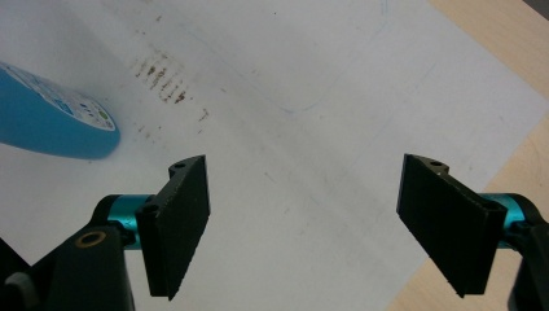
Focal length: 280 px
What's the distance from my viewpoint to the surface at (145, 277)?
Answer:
I'd estimate 30 cm.
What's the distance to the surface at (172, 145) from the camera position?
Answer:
Its depth is about 31 cm.
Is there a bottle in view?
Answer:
yep
